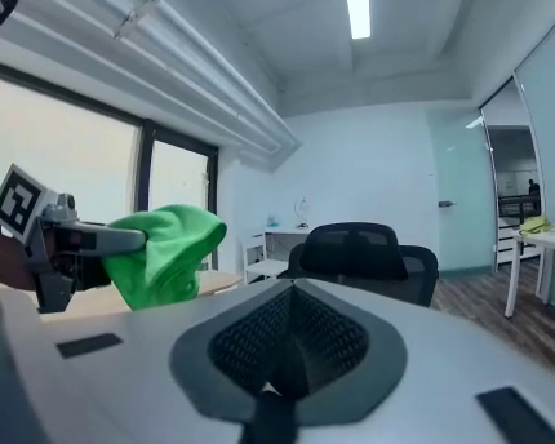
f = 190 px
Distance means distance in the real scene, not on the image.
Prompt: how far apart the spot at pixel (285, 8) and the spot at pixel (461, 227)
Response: around 12.2 ft

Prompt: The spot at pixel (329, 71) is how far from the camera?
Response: around 8.7 ft

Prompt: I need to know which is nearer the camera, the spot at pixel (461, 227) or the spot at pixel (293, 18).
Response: the spot at pixel (293, 18)

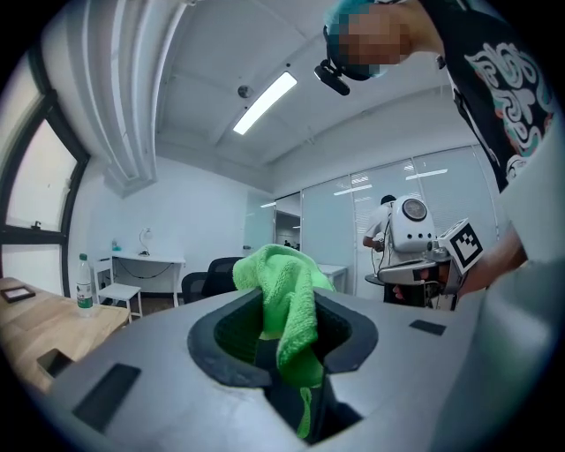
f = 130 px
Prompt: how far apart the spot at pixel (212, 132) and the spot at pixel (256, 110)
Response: around 5.1 ft

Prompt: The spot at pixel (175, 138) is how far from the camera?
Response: around 6.8 ft

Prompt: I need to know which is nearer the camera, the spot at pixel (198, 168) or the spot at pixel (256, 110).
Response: the spot at pixel (256, 110)

